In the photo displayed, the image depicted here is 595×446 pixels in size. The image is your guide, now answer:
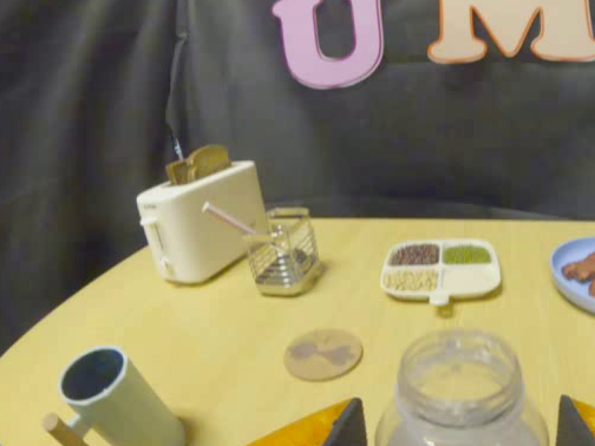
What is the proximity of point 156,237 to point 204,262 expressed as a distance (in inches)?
3.81

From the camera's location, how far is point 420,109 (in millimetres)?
738

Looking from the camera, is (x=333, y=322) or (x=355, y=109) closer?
(x=333, y=322)

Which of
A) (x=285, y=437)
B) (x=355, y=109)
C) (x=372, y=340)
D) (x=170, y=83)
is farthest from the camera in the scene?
(x=170, y=83)

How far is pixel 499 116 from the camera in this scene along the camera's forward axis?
641 millimetres

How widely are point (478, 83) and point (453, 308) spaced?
51.6 cm

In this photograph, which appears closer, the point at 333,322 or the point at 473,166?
the point at 333,322

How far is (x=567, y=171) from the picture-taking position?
59.4cm

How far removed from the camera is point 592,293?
1.056ft

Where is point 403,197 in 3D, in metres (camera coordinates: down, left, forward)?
(-0.066, -0.234, 0.845)

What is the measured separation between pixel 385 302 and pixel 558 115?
0.51m

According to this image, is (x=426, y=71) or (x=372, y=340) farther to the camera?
(x=426, y=71)

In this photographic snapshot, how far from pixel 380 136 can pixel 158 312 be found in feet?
1.95

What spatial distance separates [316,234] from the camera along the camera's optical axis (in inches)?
28.49

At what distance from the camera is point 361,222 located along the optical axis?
0.73 meters

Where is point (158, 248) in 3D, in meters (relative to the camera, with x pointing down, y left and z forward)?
(0.040, 0.241, 0.626)

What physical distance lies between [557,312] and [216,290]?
1.592 ft

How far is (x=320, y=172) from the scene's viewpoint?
0.95 m

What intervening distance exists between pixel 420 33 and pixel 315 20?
10.52 inches

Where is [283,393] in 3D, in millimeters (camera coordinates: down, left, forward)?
(182, 27, 345)

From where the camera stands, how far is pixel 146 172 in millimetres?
1139

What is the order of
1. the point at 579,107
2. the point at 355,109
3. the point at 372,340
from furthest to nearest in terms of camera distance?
the point at 355,109 → the point at 579,107 → the point at 372,340

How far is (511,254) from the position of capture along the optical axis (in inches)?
18.79
